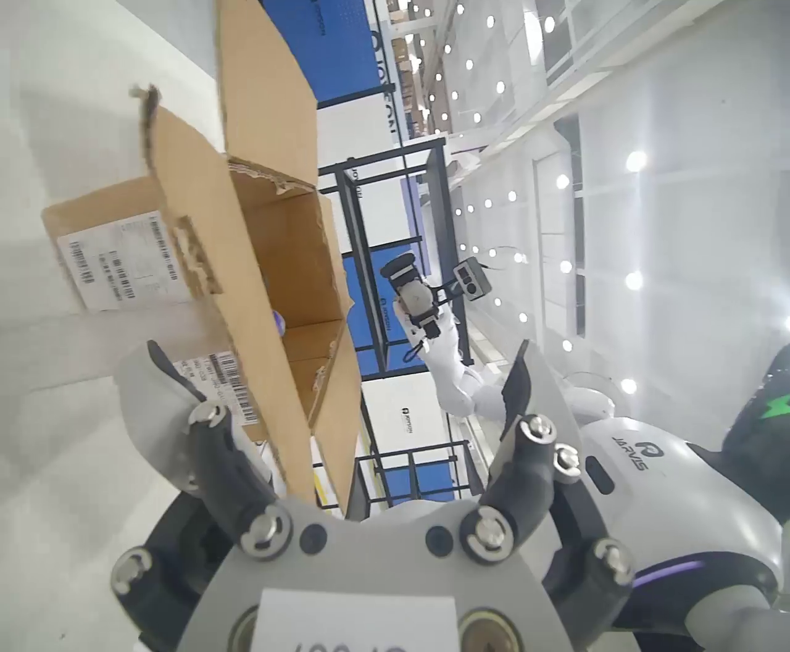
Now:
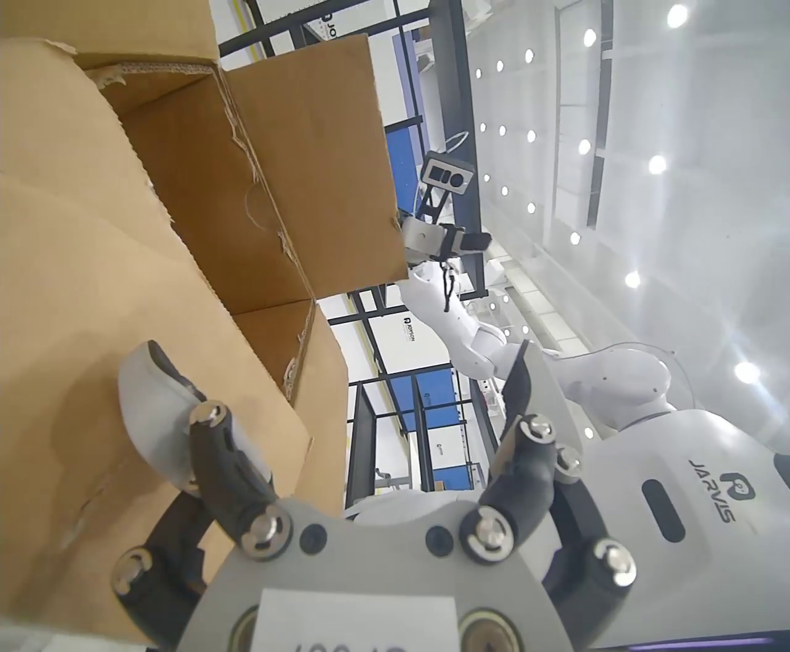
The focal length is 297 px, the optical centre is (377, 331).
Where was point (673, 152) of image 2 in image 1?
[647, 269]
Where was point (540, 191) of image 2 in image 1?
[530, 303]
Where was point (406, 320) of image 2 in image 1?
[404, 410]
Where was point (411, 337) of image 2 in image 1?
[409, 429]
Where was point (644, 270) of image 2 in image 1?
[637, 375]
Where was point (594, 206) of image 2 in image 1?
[581, 317]
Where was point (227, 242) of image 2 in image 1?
[297, 278]
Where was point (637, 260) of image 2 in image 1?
[630, 366]
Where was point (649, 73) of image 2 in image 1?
[615, 208]
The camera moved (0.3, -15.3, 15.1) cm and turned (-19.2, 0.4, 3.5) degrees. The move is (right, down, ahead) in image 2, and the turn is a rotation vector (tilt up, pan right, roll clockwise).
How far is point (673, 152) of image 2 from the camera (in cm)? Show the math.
Same point in image 1: (647, 269)
Lens distortion: too large to triangulate
Depth by eye: about 348.2 cm
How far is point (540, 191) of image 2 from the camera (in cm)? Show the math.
Same point in image 1: (530, 303)
Lens distortion: small
With the camera's turn undone = (530, 303) rotated by (19.2, -0.4, -3.5) degrees = (537, 185)
Shift in y = 185 - 191 = -6 px, too small to triangulate
Depth by eye: about 546.3 cm
